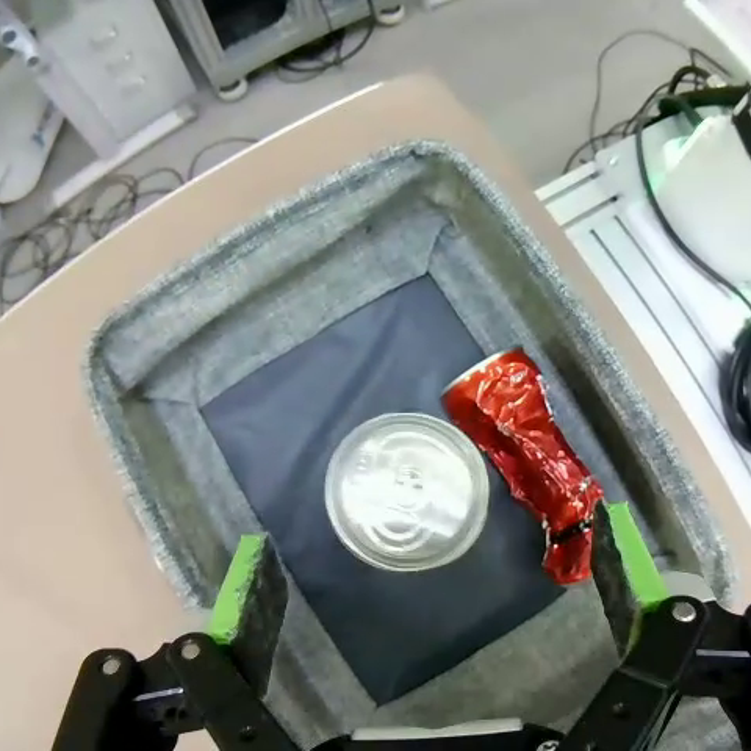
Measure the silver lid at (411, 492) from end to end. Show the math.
Physical size ~ 5.5 cm
Edge pixels: (326, 492), (488, 492)
Apparent size = 488 - 326 = 162 px
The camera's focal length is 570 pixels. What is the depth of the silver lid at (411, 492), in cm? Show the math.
Distance from the camera = focal length * physical size / apparent size = 570 * 5.5 / 162 = 19.4 cm
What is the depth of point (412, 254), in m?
0.331
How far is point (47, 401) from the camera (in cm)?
33.2
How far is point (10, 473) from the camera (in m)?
0.322
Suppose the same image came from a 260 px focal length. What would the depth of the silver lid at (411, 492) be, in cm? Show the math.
Distance from the camera = focal length * physical size / apparent size = 260 * 5.5 / 162 = 8.8 cm
